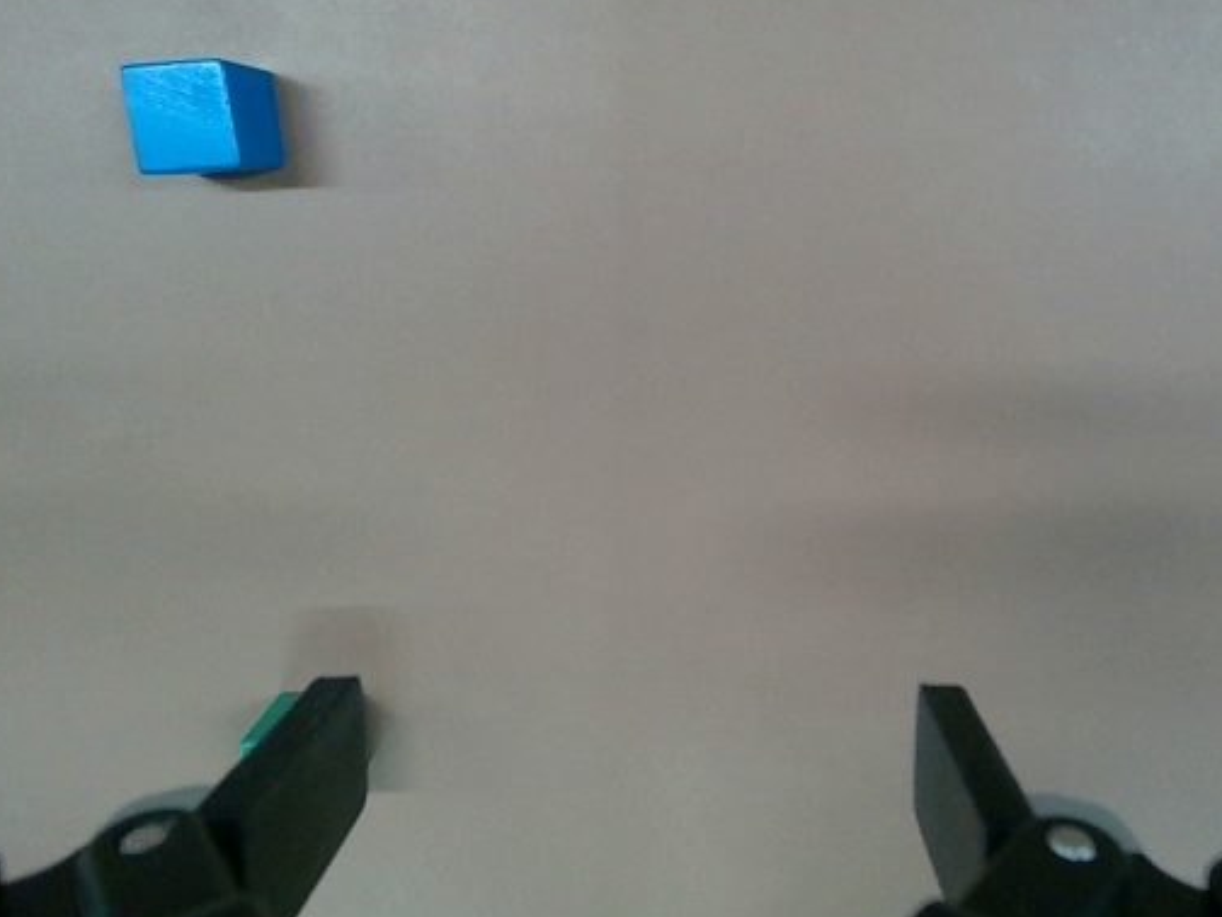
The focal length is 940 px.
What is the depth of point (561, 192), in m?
0.486
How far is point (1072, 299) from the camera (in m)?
0.501
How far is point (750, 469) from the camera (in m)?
0.518
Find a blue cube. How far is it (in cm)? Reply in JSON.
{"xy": [200, 115], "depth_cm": 43.0}
